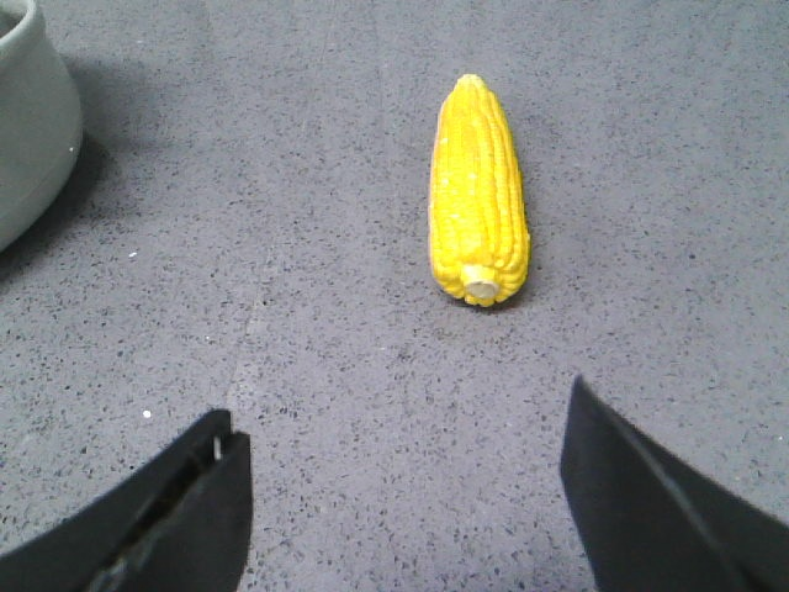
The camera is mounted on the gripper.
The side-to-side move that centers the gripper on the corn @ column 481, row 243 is 3.9 centimeters to the right.
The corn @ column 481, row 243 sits 29.1 centimeters from the camera.
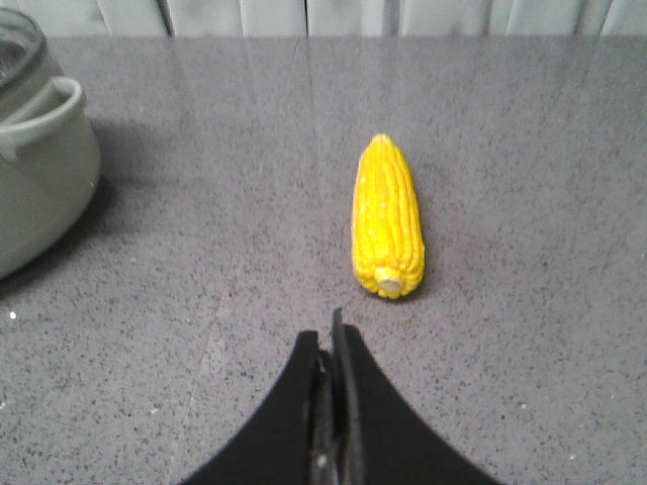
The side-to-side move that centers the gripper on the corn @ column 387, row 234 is 4.1 centimeters to the right.
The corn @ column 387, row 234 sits 34.0 centimeters from the camera.
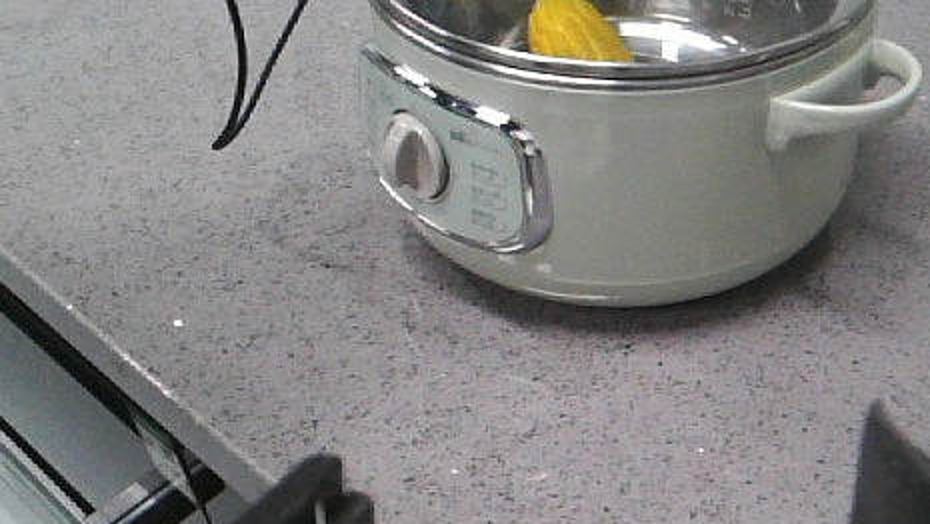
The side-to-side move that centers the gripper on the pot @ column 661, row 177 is 2.5 centimeters to the right.
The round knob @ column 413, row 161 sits 42.0 centimeters from the camera.
